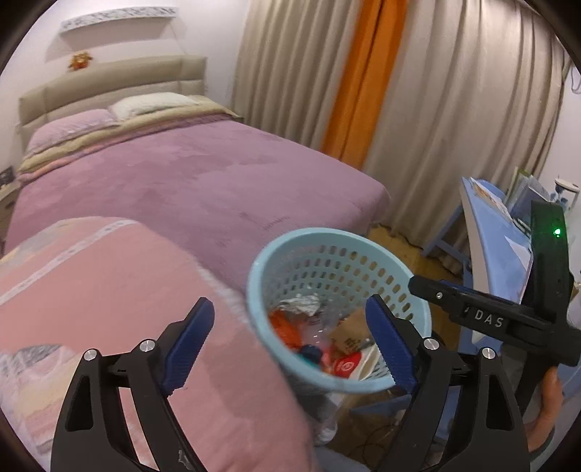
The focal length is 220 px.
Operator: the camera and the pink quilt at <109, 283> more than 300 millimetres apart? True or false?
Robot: false
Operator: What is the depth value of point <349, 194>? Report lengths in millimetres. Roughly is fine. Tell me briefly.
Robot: Point <349, 194> has a depth from the camera of 921 millimetres.
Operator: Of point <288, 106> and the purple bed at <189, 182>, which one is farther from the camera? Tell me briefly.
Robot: Comparing point <288, 106> and the purple bed at <189, 182>, the more distant object is point <288, 106>.
